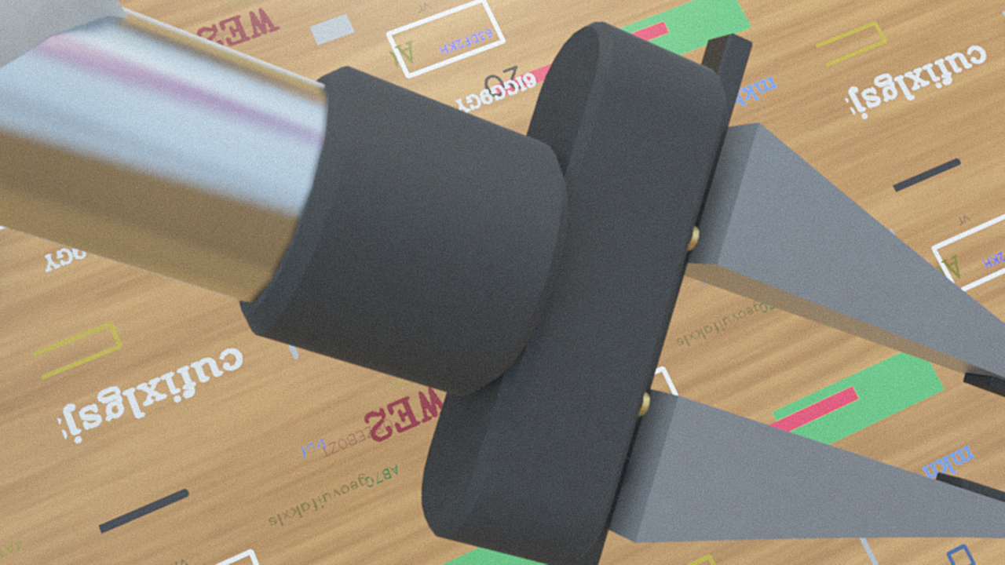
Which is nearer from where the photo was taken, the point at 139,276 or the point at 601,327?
the point at 601,327

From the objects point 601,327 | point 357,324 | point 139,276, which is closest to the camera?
point 357,324

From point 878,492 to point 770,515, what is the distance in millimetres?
29

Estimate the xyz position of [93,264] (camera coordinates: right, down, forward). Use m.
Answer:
(-0.179, -0.008, 0.555)

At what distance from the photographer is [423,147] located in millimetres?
217

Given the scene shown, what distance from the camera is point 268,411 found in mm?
547

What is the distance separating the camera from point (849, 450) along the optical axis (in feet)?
1.882

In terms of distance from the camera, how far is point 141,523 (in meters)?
0.529

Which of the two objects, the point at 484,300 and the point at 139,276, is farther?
the point at 139,276

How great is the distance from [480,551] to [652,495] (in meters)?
0.310

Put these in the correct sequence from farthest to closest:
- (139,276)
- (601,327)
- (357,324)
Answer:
1. (139,276)
2. (601,327)
3. (357,324)

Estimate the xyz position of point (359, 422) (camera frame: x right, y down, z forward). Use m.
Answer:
(-0.062, 0.061, 0.550)

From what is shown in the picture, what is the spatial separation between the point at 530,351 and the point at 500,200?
31 mm

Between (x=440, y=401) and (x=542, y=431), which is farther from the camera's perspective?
(x=440, y=401)

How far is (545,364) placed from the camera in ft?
0.770

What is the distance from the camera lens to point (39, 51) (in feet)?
0.642

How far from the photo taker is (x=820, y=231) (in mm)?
258

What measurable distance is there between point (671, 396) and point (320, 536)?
12.61 inches

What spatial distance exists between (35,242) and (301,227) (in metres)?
0.385

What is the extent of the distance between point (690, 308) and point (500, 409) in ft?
1.182

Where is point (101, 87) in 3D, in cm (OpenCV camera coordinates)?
(-6.3, -3.1, 19.9)

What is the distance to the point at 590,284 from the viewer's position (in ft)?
0.780

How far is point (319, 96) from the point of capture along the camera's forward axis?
21.9 centimetres
